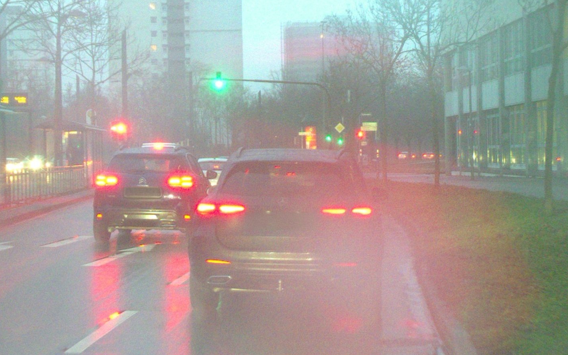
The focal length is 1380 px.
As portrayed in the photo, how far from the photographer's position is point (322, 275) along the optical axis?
12.2m

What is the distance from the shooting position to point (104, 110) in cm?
6445

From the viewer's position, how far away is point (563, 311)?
1199 centimetres

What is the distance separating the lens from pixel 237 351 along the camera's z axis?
12.1 m

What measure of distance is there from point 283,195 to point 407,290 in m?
1.39

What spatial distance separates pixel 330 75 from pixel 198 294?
89.2 inches

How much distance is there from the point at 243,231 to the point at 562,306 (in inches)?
114

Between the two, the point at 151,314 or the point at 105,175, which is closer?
the point at 151,314

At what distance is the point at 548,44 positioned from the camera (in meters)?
10.2

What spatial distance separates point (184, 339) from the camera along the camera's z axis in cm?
1221

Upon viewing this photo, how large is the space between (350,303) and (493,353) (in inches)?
81.1

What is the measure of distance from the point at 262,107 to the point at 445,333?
9.92 ft

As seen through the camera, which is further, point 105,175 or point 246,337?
point 105,175

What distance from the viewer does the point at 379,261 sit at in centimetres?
1223

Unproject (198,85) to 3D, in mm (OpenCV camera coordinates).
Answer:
(-764, -815, 12221)

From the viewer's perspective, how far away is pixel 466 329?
1188cm

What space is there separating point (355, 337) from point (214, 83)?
101 inches

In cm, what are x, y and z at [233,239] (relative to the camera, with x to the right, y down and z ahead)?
(-46, 56, 1236)

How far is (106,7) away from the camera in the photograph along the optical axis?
38.7 meters

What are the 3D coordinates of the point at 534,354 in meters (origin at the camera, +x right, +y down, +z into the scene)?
(1.86, 1.31, 10.27)
